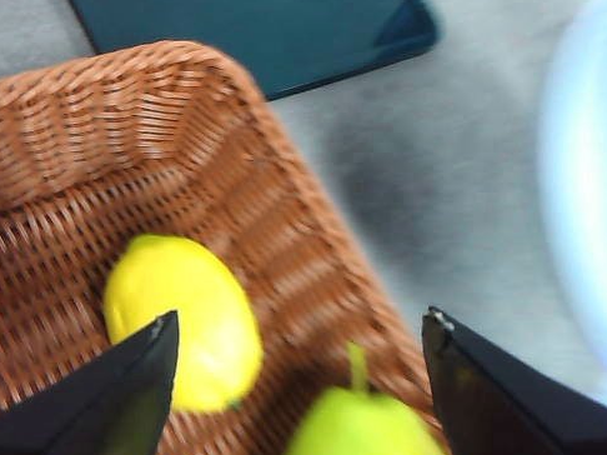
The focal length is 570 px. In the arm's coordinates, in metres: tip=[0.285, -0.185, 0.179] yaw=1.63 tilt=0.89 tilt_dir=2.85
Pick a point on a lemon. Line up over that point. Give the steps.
Lemon: at (164, 274)
Going straight down, the gripper lands at: (194, 397)
Offset right in the picture ≈ -0.018 m
Offset up in the picture ≈ 0.046 m
Picture right, in the arm's axes = (cos(yaw), sin(yaw)) = (cos(1.63), sin(1.63)) = (-0.059, 0.998)
Picture up, in the arm's axes = (-sin(yaw), cos(yaw)) = (-0.998, -0.059)
Move = offset right × picture right + offset up × picture up = -0.018 × (-0.059, 0.998) + 0.046 × (-0.998, -0.059) = (-0.045, -0.021) m
Goal = tip + move = (0.285, -0.185) + (-0.045, -0.021) = (0.240, -0.206) m
Length of the move = √((-0.045)² + (-0.021)²) = 0.050 m
Lined up to begin with (within 0.02 m)? 0.050 ≥ 0.02, so no
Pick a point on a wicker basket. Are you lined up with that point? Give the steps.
Wicker basket: at (31, 174)
Going straight down, the gripper lands at: (194, 397)
Offset right in the picture ≈ -0.078 m
Offset up in the picture ≈ 0.101 m
Picture right, in the arm's axes = (cos(yaw), sin(yaw)) = (cos(1.63), sin(1.63)) = (-0.059, 0.998)
Picture up, in the arm's axes = (-sin(yaw), cos(yaw)) = (-0.998, -0.059)
Move = offset right × picture right + offset up × picture up = -0.078 × (-0.059, 0.998) + 0.101 × (-0.998, -0.059) = (-0.096, -0.084) m
Goal = tip + move = (0.285, -0.185) + (-0.096, -0.084) = (0.189, -0.269) m
Length of the move = √((-0.096)² + (-0.084)²) = 0.128 m
Lined up (within 0.02 m)? 0.128 ≥ 0.02, so no
